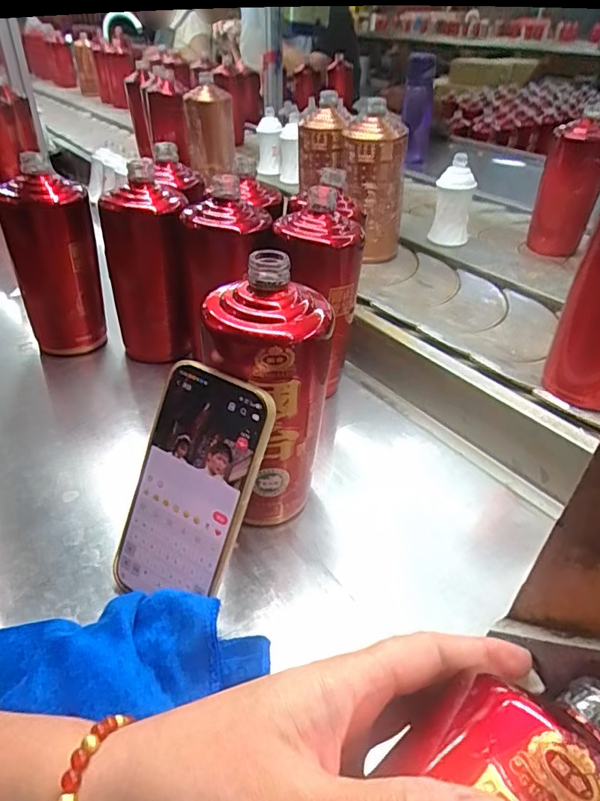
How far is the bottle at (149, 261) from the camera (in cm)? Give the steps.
Opposite edges: (141, 158), (145, 363)
Physical size: about 22.6 cm
Size in pixels = sqrt((145 - 141)^2 + (363 - 158)^2) = 205 px
Focal length: about 520 px
Distance from the camera = focal length * physical size / size in pixels = 520 * 22.6 / 205 = 57.3 cm
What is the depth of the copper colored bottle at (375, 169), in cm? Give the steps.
Opposite edges: (376, 96), (376, 263)
Physical size: about 22.7 cm
Size in pixels = 263 - 96 = 167 px
Distance from the camera = focal length * physical size / size in pixels = 520 * 22.7 / 167 = 70.7 cm
